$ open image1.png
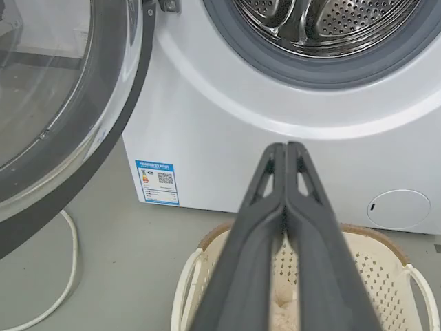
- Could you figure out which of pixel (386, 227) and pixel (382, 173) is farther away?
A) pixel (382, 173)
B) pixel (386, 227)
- B) pixel (386, 227)
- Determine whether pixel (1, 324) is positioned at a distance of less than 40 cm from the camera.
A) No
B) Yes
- A) No
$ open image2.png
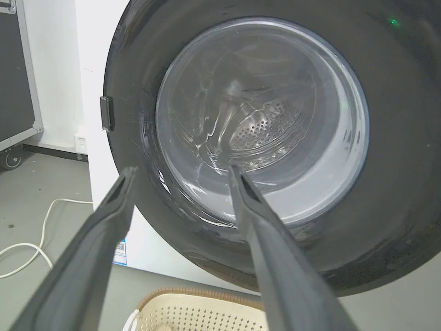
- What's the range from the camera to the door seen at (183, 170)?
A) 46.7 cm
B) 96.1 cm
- A) 46.7 cm
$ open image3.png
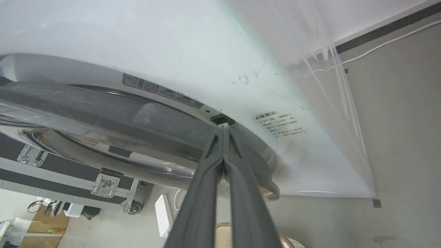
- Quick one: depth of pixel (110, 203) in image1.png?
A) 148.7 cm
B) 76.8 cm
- B) 76.8 cm
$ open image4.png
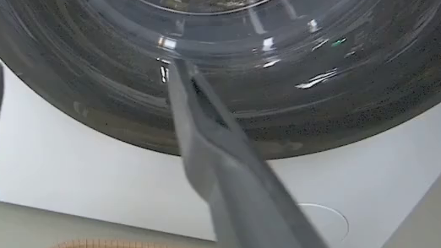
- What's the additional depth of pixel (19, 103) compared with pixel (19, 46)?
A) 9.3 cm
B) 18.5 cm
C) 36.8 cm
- A) 9.3 cm
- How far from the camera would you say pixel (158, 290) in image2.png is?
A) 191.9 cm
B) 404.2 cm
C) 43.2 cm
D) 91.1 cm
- C) 43.2 cm
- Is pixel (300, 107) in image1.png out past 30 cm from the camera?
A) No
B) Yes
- B) Yes
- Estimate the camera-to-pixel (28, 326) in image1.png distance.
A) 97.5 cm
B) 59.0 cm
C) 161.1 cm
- B) 59.0 cm
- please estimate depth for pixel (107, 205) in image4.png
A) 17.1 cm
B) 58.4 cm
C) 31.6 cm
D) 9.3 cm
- B) 58.4 cm
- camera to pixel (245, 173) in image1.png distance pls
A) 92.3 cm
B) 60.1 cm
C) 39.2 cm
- B) 60.1 cm
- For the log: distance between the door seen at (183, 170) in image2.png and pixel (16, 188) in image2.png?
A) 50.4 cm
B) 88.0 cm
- B) 88.0 cm
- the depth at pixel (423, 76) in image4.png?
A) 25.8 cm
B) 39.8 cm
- B) 39.8 cm
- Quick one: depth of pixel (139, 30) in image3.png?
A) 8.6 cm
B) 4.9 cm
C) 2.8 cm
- A) 8.6 cm
